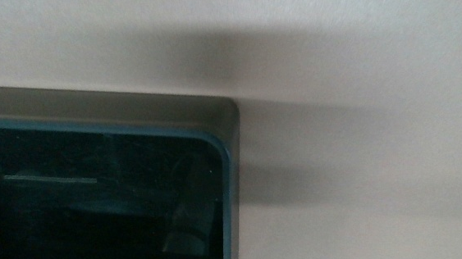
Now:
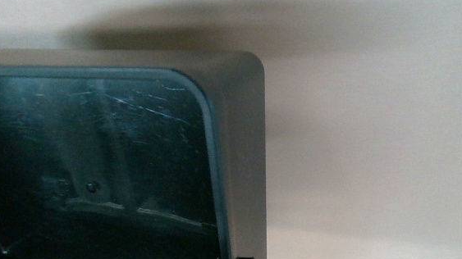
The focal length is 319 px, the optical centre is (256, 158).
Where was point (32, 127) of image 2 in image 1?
out of view
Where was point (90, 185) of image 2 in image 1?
out of view
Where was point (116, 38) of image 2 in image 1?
out of view
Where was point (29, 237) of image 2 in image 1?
out of view
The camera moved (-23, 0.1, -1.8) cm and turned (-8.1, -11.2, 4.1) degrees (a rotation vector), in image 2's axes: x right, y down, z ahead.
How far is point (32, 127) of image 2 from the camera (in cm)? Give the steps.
Same point in image 1: out of view, so can't triangulate
Depth ~ 27.0 cm
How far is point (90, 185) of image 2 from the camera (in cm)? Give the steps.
Same point in image 1: out of view, so can't triangulate
Depth ~ 29.0 cm
